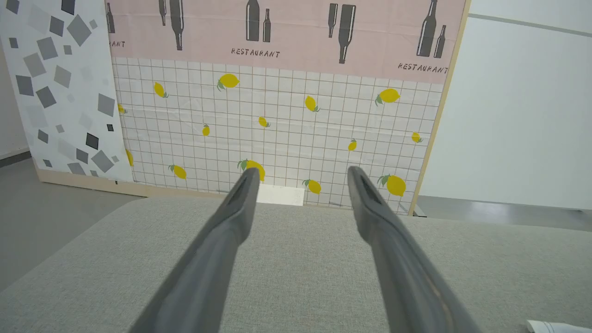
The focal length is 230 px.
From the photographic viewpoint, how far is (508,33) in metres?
0.86

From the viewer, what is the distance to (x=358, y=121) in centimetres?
85.0

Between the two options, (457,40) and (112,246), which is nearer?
(112,246)

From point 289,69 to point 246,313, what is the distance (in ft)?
2.45

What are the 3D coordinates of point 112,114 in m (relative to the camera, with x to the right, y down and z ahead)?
(-0.750, -0.178, 0.922)

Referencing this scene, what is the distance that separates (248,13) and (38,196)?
127.1 centimetres

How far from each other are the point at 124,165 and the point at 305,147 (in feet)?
2.69

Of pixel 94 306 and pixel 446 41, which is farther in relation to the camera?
pixel 446 41

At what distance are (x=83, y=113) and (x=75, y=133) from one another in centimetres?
12.0

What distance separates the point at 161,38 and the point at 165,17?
7.2 cm

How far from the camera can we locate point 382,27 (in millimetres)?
740

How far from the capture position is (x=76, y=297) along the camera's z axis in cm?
24.1

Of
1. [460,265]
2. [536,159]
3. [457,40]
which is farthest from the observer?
[536,159]

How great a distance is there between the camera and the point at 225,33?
78.1 centimetres

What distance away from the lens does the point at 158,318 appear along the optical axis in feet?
0.17

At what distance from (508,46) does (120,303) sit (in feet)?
4.52

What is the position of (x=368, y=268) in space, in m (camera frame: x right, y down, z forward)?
(0.102, 0.149, 0.302)

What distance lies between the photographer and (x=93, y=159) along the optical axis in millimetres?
1012

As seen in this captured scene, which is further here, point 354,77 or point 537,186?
point 537,186

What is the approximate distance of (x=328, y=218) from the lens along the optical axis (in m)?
0.41

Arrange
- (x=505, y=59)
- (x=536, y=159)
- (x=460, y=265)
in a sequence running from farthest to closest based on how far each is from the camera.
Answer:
1. (x=536, y=159)
2. (x=505, y=59)
3. (x=460, y=265)

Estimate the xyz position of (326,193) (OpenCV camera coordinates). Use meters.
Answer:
(0.140, 0.152, 0.965)

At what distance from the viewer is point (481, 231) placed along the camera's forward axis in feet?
1.35
